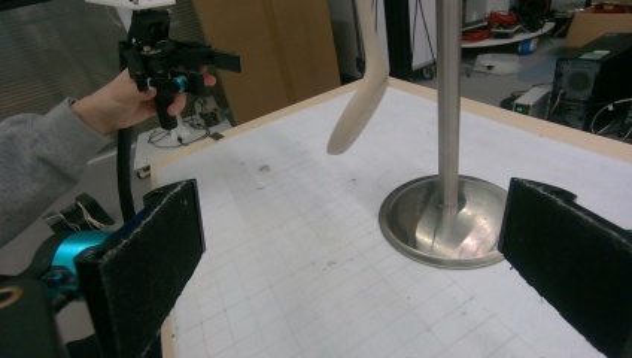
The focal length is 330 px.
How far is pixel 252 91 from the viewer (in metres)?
2.030

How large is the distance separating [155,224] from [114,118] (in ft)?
1.383

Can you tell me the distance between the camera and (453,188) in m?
0.327

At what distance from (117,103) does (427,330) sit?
42.2 centimetres

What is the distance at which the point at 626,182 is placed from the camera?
33.5cm

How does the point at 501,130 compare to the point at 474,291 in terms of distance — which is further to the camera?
the point at 501,130

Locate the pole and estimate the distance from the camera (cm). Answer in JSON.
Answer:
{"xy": [447, 96], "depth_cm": 27.2}

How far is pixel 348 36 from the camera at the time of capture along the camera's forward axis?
2519 millimetres

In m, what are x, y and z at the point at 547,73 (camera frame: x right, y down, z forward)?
(1.803, -0.813, 2.497)

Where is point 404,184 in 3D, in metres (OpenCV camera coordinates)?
(0.110, 0.007, 0.403)

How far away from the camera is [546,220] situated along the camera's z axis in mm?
73

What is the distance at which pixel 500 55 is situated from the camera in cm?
299.9

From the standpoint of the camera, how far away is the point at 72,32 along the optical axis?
89.70 inches

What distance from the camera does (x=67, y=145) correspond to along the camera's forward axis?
0.398 meters

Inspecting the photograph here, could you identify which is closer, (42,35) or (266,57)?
(266,57)

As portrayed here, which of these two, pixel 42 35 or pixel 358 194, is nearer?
pixel 358 194

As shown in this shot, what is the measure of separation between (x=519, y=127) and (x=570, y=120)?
1.509 meters

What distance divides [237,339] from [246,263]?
0.088 meters

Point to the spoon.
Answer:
(361,102)
